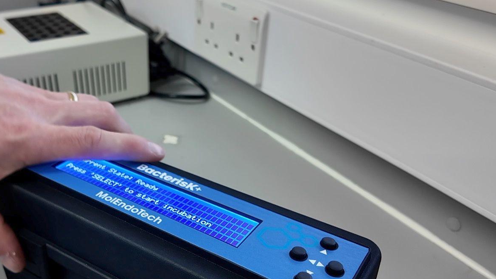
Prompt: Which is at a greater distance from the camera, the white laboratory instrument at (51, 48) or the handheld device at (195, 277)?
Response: white laboratory instrument

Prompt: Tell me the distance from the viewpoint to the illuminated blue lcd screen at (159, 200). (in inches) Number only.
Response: 11.6

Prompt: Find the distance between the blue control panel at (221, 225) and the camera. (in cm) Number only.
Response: 27.9

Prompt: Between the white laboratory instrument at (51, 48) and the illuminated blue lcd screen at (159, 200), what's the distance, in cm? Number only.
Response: 26.7

